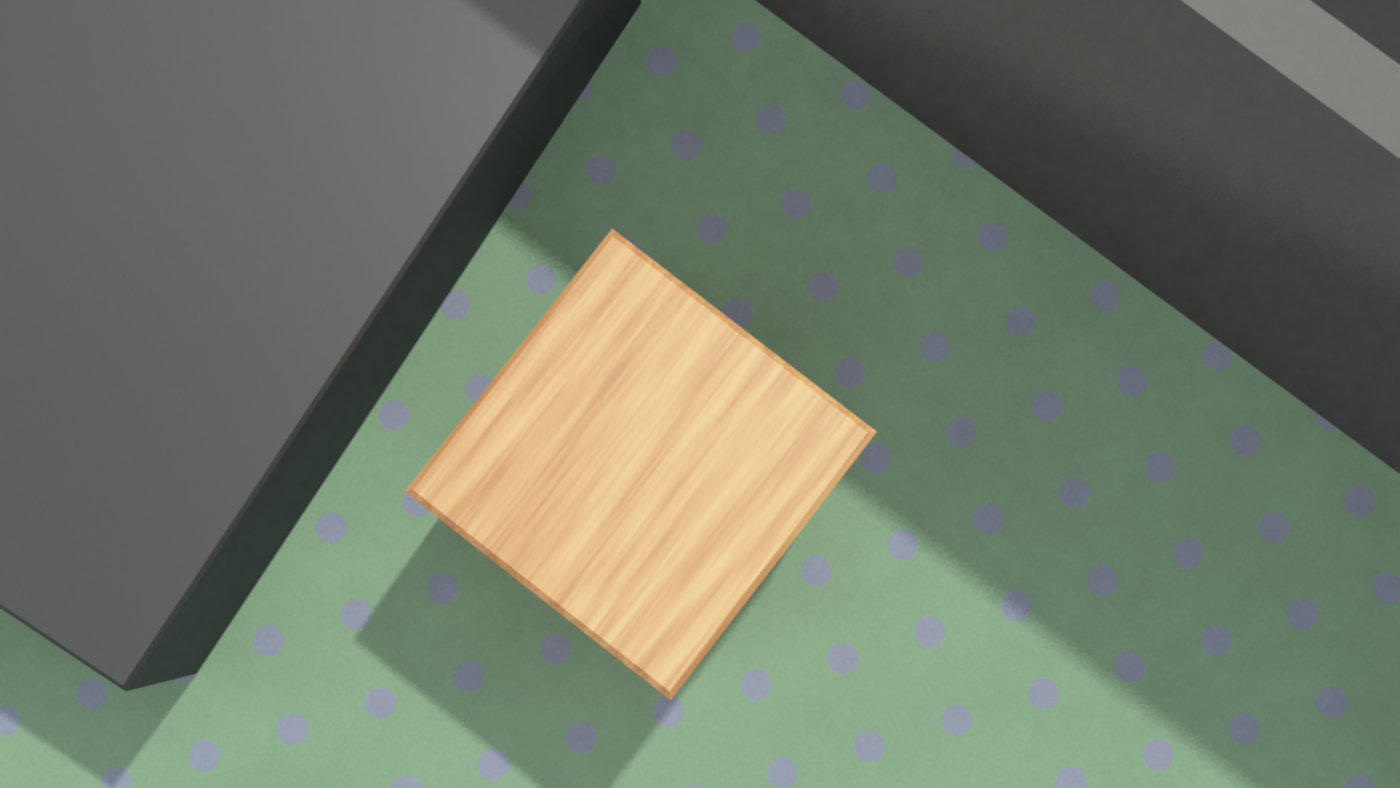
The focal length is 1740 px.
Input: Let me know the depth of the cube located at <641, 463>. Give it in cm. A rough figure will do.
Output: About 29 centimeters
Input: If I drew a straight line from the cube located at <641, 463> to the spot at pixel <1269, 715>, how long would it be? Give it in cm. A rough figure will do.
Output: About 14 centimeters
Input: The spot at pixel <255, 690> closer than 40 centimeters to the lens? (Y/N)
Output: Y
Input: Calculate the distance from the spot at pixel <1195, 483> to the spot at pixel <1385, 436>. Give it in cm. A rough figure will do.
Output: About 4 centimeters
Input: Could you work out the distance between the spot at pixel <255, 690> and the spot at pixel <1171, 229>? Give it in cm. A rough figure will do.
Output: About 19 centimeters
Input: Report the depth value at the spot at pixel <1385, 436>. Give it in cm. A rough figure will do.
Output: About 33 centimeters
